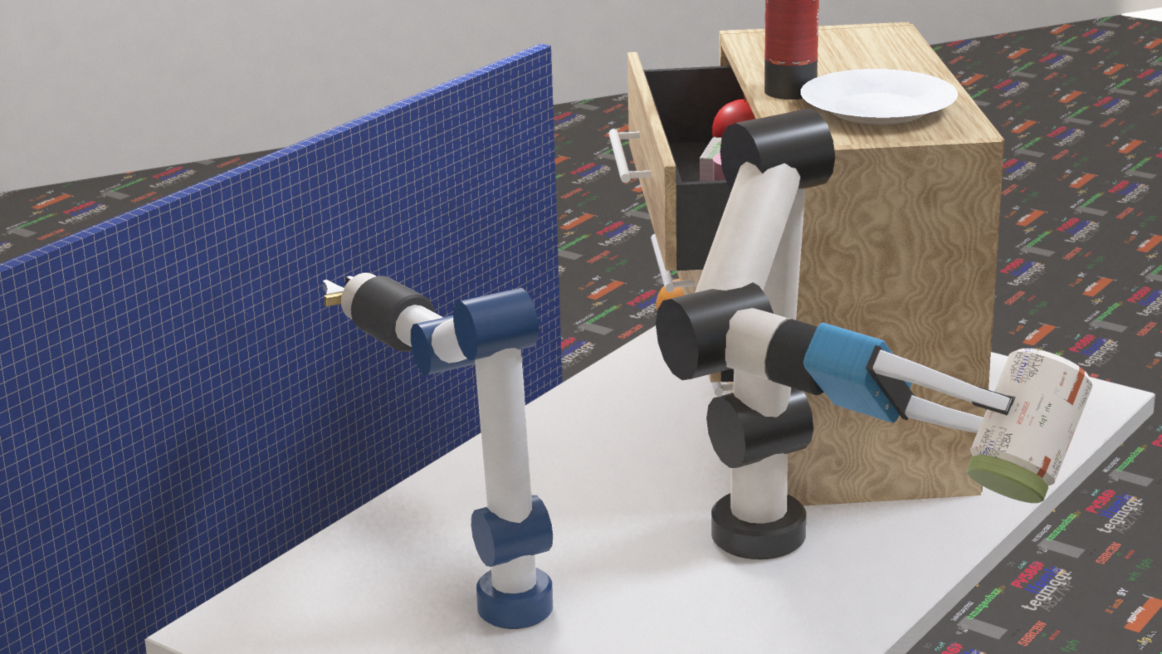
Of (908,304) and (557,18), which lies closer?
(908,304)

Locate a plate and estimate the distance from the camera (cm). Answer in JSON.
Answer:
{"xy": [879, 95], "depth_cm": 231.4}

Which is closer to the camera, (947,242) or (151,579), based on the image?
(947,242)

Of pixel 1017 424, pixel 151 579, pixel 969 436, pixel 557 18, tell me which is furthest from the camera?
pixel 557 18

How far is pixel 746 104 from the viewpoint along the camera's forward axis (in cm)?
250.7

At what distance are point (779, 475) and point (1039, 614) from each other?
1.547m

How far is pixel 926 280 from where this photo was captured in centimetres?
223.4

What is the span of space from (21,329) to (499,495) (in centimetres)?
60.4

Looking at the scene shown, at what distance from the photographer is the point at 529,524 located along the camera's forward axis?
209.1 cm

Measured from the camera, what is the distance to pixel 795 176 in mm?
2036

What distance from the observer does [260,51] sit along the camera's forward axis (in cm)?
584.1

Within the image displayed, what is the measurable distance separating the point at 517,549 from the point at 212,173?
3888mm

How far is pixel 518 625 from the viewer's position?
211.5cm

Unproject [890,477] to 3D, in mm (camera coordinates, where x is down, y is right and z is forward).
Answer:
(171, 350, 2332)

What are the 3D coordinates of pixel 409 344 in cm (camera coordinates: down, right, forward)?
(2.0, -19.6, 235.6)

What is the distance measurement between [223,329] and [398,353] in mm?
354

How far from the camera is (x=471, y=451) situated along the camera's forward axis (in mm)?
2480

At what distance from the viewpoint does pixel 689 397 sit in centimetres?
260.0
